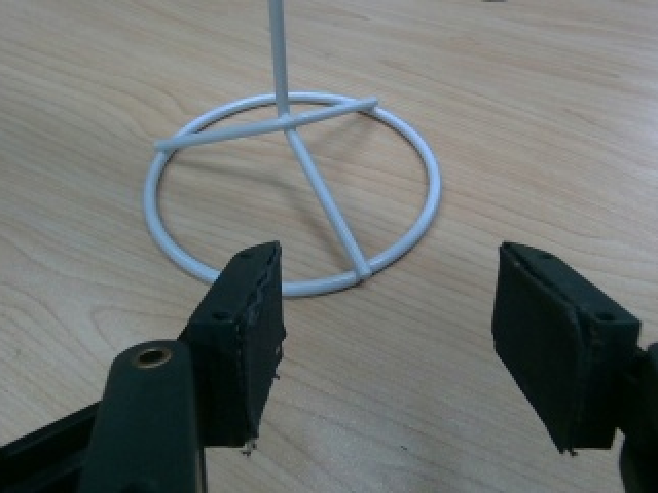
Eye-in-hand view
Work out how far the surface at (x=218, y=426) is from the camera's viewpoint. (in centimeters)
7.4 cm
Quick one: depth of the surface at (x=29, y=177)? (in centimeters)
21.6 cm
For this image, is the surface at (x=430, y=321) less than 7 cm away from the camera? Answer yes or no.
No
Which has the larger depth value, the surface at (x=58, y=473) or the surface at (x=342, y=385)?
The surface at (x=342, y=385)
Depth-wise, which is further back, the surface at (x=274, y=239) or the surface at (x=66, y=407)?
The surface at (x=274, y=239)
